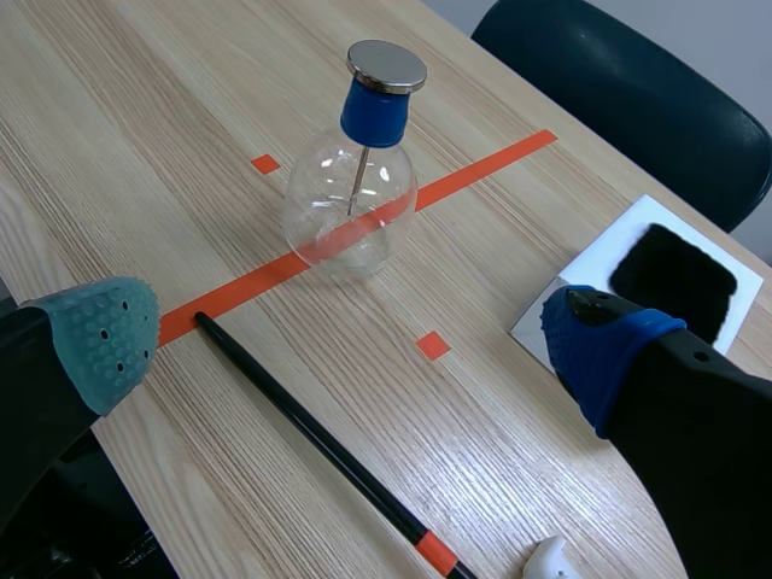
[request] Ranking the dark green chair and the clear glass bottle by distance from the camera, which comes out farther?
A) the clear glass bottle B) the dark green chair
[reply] B
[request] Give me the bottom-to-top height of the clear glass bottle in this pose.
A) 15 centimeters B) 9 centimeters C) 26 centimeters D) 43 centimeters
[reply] A
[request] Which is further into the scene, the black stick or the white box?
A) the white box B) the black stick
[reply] A
